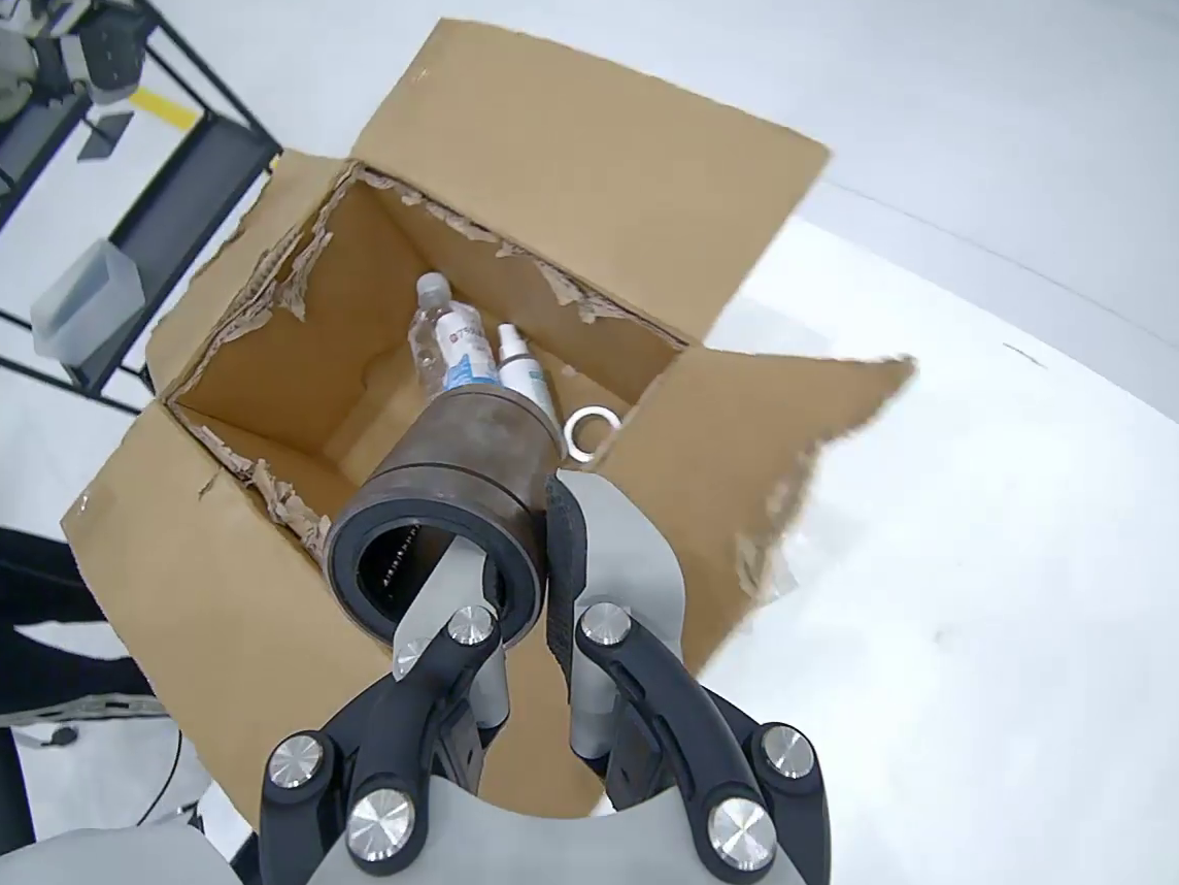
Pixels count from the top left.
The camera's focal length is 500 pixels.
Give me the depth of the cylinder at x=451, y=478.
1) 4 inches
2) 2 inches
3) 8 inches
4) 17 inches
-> 1) 4 inches
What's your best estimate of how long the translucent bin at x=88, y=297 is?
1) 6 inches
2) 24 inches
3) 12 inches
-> 3) 12 inches
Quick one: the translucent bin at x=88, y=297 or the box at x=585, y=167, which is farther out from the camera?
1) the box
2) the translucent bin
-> 2) the translucent bin
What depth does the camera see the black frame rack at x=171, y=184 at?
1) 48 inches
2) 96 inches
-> 1) 48 inches
